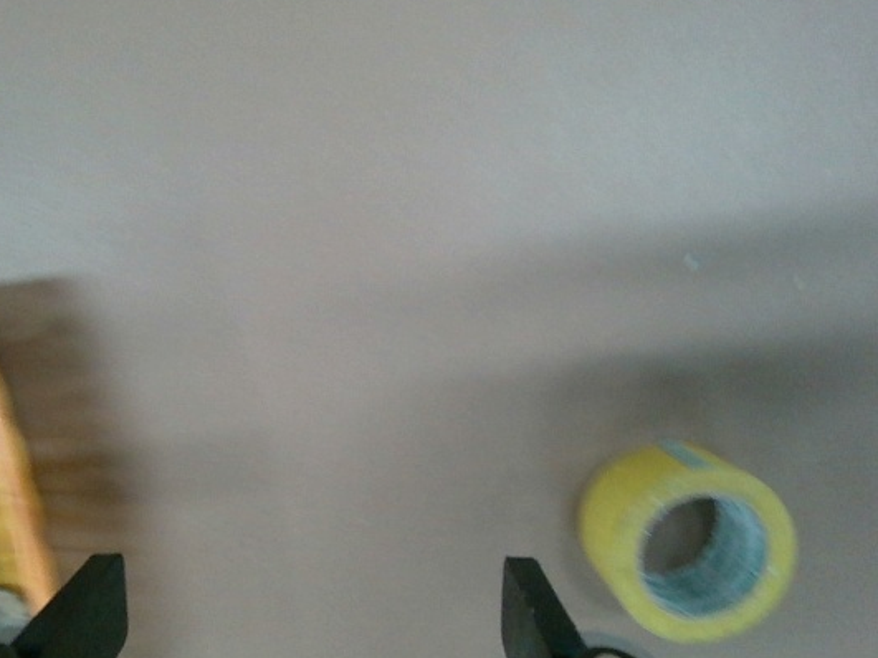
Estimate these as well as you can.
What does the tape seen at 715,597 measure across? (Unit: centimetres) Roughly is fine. 10 centimetres.
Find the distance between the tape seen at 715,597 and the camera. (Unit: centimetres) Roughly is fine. 38 centimetres.
